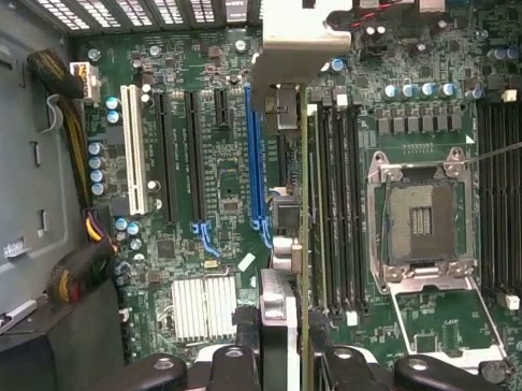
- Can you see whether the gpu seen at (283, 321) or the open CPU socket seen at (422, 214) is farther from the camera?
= open CPU socket
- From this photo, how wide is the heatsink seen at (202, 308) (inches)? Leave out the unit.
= 1.7
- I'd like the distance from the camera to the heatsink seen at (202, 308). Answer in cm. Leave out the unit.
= 29.7
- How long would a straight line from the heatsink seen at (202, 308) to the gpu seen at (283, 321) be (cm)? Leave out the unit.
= 17.8
